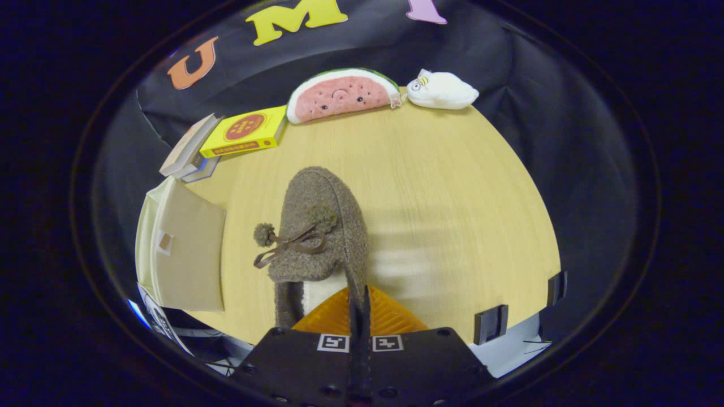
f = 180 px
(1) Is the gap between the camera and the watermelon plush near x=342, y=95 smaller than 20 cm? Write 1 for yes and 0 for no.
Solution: 0
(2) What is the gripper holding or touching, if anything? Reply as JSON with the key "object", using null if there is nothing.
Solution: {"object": "fuzzy grey-brown slipper"}
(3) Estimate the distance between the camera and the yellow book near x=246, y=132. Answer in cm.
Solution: 37.9 cm
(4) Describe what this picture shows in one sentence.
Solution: A fisheye view from a gripper shows a fuzzy grey-brown slipper on a light wooden table, with plush toys, books and a beige box around it and colourful letters on a dark cloth behind.
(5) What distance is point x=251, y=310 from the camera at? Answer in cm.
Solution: 21.8 cm
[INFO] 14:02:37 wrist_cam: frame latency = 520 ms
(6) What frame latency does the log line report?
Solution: The log reports a frame latency of 520 ms.
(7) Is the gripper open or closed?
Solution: The gripper is closed, with its fingers pinching something thin between them.
